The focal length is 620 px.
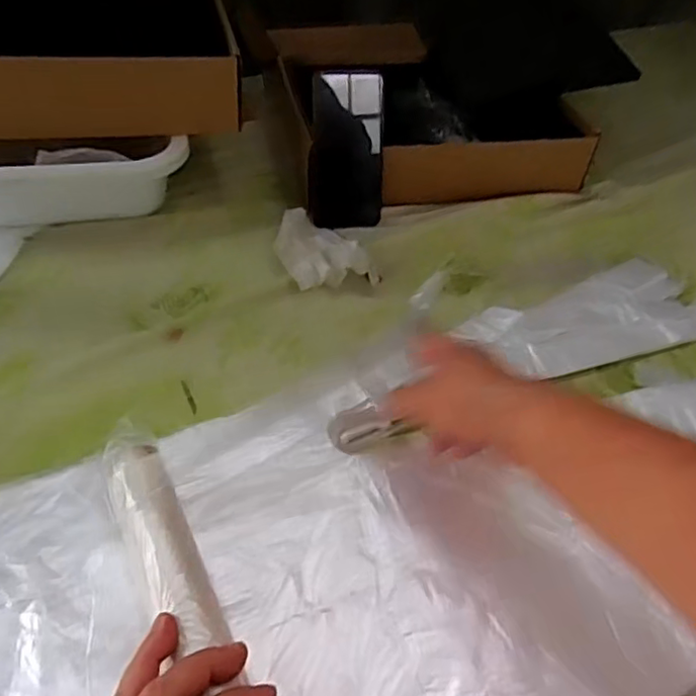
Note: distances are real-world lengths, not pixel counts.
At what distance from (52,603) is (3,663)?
0.038 metres

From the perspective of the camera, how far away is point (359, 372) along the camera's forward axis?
535 mm

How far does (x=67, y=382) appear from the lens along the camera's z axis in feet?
1.744

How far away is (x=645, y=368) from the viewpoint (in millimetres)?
589

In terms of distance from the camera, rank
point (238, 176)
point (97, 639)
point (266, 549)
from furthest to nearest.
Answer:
point (238, 176), point (266, 549), point (97, 639)

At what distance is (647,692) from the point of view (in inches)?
14.64

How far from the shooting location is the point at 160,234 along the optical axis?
68.2 cm

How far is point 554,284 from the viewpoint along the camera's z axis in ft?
2.156

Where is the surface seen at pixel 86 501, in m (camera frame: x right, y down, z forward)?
(-0.181, 0.106, 0.430)

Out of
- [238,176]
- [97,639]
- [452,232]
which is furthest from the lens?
[238,176]

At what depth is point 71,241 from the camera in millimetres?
660

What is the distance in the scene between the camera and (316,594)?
0.409 m

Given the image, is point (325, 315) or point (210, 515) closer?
point (210, 515)

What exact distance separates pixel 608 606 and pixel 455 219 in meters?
0.456

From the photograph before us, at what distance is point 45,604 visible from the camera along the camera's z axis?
1.255 ft

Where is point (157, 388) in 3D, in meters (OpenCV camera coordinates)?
(-0.165, 0.035, 0.539)

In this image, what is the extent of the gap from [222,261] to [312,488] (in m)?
0.294

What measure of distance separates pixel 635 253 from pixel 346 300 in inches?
14.03

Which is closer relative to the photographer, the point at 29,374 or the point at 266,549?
the point at 266,549

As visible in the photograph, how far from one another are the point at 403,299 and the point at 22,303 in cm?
36.5

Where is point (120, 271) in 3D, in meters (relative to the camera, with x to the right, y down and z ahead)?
(-0.232, -0.078, 0.635)

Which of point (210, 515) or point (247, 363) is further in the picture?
point (247, 363)

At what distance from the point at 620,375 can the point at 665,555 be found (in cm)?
30.9
